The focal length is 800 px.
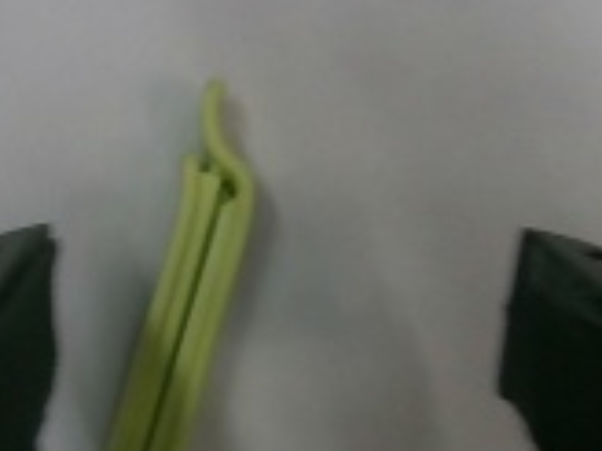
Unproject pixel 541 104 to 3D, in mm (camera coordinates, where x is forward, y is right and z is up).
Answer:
(137, 39, 20)

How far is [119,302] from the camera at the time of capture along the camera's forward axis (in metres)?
0.12

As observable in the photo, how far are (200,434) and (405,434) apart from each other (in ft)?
0.11

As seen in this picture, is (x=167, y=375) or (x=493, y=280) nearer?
(x=167, y=375)

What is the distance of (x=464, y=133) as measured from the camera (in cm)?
13.4

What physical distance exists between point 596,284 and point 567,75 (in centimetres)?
6.0

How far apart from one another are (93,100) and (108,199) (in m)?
0.02

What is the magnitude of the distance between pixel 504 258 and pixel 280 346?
0.04m

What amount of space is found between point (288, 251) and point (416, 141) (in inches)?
1.09

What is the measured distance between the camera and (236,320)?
127mm

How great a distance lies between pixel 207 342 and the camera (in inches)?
4.42

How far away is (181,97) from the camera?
0.13 metres

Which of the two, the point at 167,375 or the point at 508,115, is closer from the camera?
the point at 167,375

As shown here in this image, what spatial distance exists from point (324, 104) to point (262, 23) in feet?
0.05

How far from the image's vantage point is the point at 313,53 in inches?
5.18

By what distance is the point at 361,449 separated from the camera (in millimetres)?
129

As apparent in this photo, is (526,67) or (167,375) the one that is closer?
(167,375)

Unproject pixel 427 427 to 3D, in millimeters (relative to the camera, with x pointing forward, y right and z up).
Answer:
(130, 20, -32)

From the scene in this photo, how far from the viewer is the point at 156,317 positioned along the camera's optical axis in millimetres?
111

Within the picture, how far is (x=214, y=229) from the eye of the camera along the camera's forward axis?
11.4 cm

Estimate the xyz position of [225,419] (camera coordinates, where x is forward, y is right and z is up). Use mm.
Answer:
(125, -12, -31)
